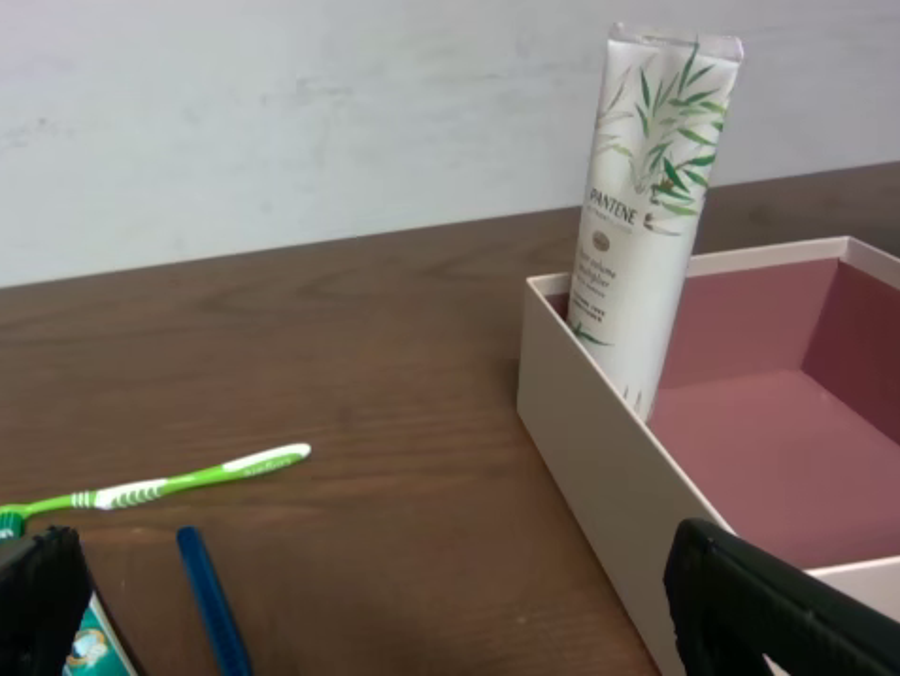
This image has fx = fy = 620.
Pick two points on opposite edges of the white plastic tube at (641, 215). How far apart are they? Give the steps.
True span ≈ 4.8 cm
Endpoints: (584, 201), (694, 229)
Apparent span = √((694 − 584)² + (229 − 201)²) = 114 px
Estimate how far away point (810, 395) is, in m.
0.365
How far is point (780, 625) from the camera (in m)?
0.069
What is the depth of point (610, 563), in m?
0.265
